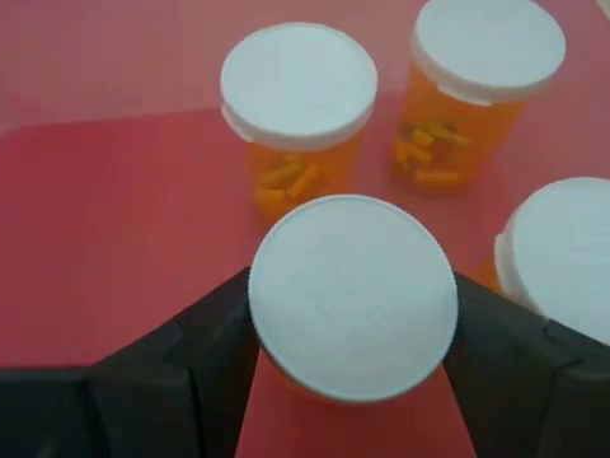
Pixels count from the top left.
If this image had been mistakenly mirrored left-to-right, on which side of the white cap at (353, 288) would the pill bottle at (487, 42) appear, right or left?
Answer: left
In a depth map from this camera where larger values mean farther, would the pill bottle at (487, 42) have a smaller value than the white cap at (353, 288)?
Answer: no
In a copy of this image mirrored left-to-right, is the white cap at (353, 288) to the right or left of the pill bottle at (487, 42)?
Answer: right
